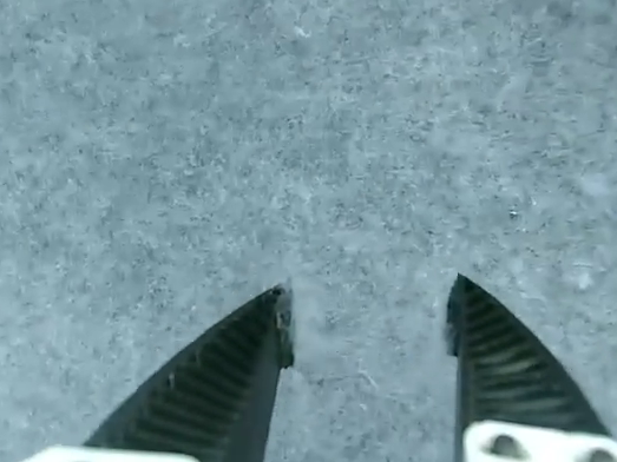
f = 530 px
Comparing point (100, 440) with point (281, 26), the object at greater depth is point (281, 26).
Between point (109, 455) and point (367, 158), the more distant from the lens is point (367, 158).
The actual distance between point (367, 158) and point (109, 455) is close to 5.5 inches.
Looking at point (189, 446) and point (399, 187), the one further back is point (399, 187).
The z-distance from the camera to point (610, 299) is 6.9 inches.
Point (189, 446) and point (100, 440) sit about 0.5 inches from each other.
